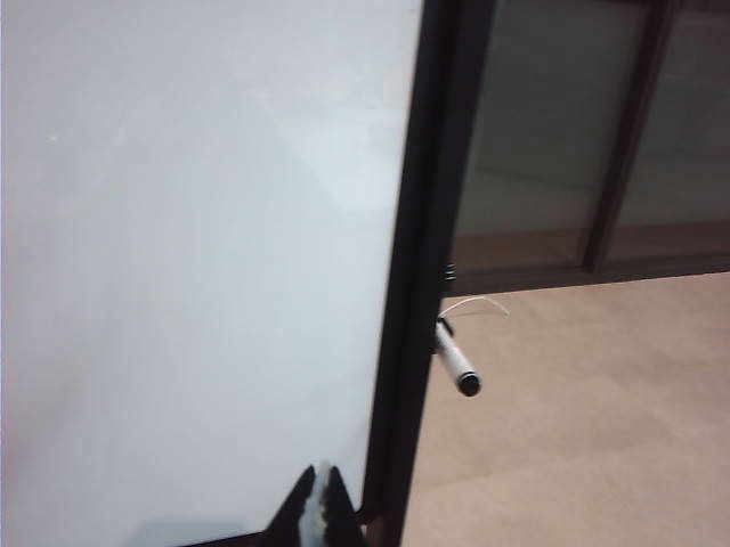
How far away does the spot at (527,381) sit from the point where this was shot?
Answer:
178.8 cm
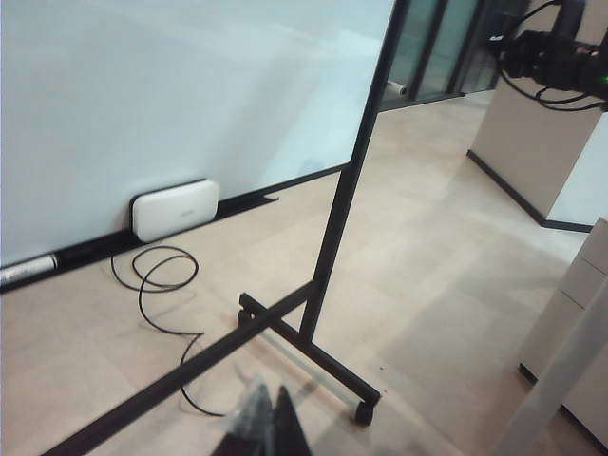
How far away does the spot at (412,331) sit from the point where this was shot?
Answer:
154.3 cm
